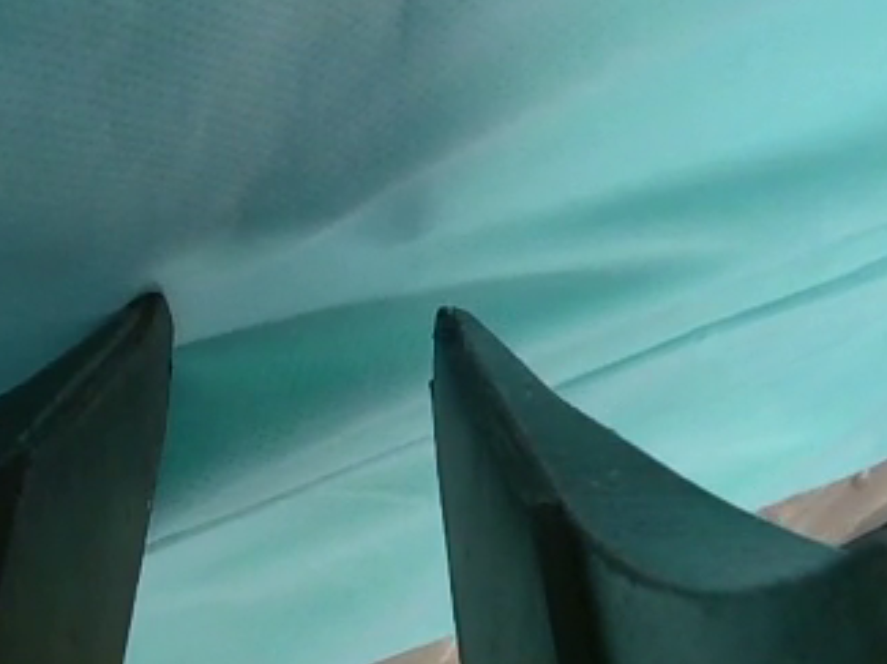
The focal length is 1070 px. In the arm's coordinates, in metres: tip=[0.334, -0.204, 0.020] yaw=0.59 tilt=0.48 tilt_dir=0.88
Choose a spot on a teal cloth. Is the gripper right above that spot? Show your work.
Teal cloth: at (719, 17)
Going straight down, the gripper lands at: (265, 278)
Error right in the image ≈ 0.076 m
Error up in the image ≈ 0.024 m
Image right, in the arm's axes = (cos(yaw), sin(yaw)) = (cos(0.59), sin(0.59)) = (0.831, 0.556)
Image up, in the arm's axes = (-sin(yaw), cos(yaw)) = (-0.556, 0.831)
Move = error right × image right + error up × image up = 0.076 × (0.831, 0.556) + 0.024 × (-0.556, 0.831) = (0.050, 0.062) m
Target = tip + move = (0.334, -0.204) + (0.050, 0.062) = (0.384, -0.142) m
Distance to move = √(0.050² + 0.062²) = 0.080 m
Lined up (within 0.02 m)? 0.080 ≥ 0.02, so no
